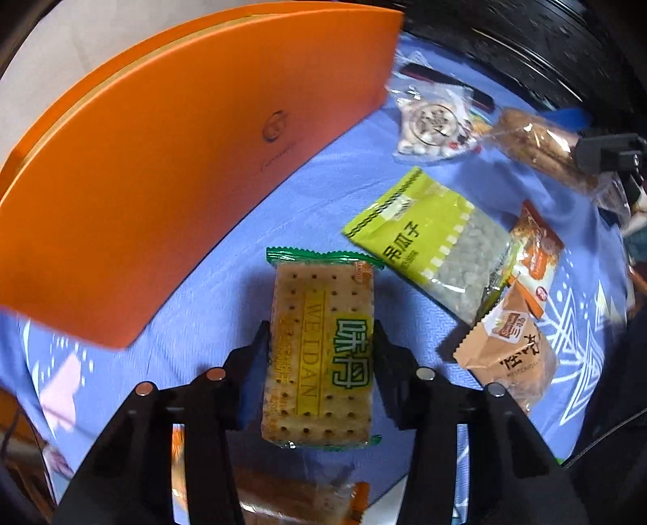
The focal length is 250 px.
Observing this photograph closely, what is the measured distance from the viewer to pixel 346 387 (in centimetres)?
9.5

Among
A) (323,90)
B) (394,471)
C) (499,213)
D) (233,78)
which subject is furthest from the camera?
(499,213)

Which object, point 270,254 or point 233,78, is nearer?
point 233,78

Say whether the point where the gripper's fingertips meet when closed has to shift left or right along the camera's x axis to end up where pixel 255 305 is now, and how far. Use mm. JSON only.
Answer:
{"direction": "left", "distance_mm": 34}

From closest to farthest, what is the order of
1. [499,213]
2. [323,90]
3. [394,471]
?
[394,471] < [323,90] < [499,213]

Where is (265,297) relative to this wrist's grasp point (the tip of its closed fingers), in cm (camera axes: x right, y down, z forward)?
(-2.9, -1.8, -0.1)

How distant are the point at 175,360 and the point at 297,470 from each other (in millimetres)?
86

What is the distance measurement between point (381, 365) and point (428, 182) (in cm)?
13.7

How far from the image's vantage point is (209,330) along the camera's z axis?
12.1 cm

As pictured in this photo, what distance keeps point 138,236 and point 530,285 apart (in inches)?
8.81

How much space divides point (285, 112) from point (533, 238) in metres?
0.188

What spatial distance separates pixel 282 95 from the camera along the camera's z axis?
97mm

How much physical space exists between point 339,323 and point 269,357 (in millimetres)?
34

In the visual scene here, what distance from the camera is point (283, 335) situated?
10.6cm

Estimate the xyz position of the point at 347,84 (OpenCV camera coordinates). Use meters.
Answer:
(0.018, -0.120, 0.131)

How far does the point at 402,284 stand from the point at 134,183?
0.136 metres

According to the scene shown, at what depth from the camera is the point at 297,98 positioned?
0.106 metres

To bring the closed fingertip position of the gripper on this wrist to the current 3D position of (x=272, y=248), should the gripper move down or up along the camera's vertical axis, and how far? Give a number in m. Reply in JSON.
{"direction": "up", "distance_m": 0.044}

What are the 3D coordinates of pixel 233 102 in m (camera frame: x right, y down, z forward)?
(-0.034, -0.064, 0.078)

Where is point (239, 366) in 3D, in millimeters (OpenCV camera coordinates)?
(-29, 37, 83)

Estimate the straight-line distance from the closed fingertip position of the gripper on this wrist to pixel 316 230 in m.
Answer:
0.059

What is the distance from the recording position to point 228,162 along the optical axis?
3.91 inches

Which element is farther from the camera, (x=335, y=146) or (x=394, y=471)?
(x=335, y=146)

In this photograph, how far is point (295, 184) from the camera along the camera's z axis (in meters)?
0.164

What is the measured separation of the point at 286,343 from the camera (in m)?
0.104

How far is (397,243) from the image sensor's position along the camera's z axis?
0.457 feet

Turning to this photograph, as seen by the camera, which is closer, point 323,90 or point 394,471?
point 394,471
